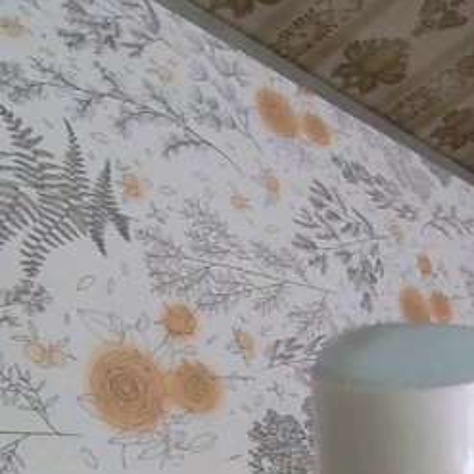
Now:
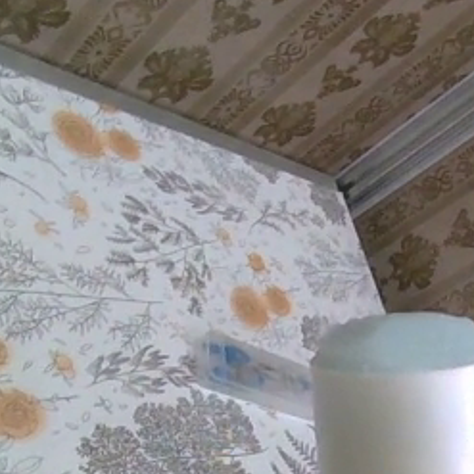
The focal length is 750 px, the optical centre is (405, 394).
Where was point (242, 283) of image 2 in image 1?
[411, 283]
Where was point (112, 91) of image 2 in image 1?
[307, 75]
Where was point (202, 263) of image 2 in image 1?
[376, 258]
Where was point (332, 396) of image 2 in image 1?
moved
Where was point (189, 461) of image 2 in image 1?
hidden
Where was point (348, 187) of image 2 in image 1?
out of view
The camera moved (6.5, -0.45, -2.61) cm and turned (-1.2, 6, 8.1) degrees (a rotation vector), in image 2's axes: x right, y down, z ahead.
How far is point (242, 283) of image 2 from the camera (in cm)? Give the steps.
Match in image 1: (411, 283)
Lens distortion: small
Corrected for the turn = (411, 283) rotated by (1.2, -6, -8.1) degrees = (315, 272)
Disparity in x = 315 - 242 = 73 px
Pixels from centre = 315 - 405 = -90 px
Depth = (focal length * move right - pixels from centre * move ahead) / disparity = (750 * 6.5 - (-90) * (-2.61)) / 73 = (4875 - 234.9) / 73 = 4640.1 / 73 = 63.6 cm
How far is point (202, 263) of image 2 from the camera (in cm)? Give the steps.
Match in image 1: (376, 258)
Lens distortion: small
Corrected for the turn = (376, 258) rotated by (1.2, -6, -8.1) degrees = (276, 251)
Disparity in x = 276 - 202 = 74 px
Pixels from centre = 276 - 405 = -129 px
Depth = (focal length * move right - pixels from centre * move ahead) / disparity = (750 * 6.5 - (-129) * (-2.61)) / 74 = (4875 - 336.69) / 74 = 4538.31 / 74 = 61.3 cm
